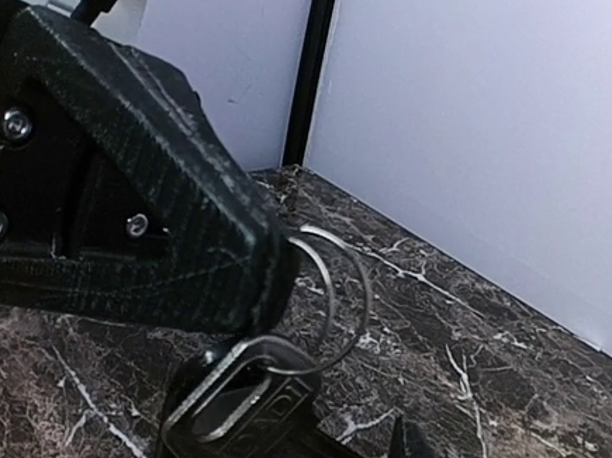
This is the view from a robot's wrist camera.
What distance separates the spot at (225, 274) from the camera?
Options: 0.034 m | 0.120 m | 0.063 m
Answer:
0.063 m
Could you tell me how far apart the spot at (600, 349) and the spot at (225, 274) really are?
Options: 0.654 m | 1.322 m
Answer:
0.654 m
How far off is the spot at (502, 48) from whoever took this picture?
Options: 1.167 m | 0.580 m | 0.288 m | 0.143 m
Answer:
0.580 m
